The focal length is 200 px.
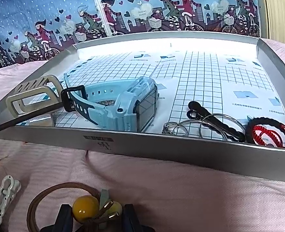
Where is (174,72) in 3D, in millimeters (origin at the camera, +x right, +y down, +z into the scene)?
(43, -57, 253)

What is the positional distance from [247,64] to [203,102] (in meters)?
0.134

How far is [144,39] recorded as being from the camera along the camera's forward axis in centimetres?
33.7

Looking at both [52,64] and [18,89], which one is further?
[52,64]

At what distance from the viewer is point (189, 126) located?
0.164 metres

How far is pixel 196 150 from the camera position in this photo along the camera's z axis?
117 mm

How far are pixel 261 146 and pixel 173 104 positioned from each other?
0.337 ft

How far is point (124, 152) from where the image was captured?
14.2 cm

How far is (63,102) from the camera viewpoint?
17.2 centimetres

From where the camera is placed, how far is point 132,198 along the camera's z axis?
0.112 m

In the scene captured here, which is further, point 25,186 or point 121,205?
point 25,186

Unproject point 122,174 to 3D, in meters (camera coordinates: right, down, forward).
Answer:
(-0.013, 0.039, 0.129)

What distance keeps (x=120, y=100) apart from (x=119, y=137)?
0.087 ft

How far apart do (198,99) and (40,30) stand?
101.6cm

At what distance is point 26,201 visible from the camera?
0.121 metres

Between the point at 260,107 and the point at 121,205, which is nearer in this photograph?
the point at 121,205

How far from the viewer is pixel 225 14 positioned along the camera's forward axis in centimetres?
79.9
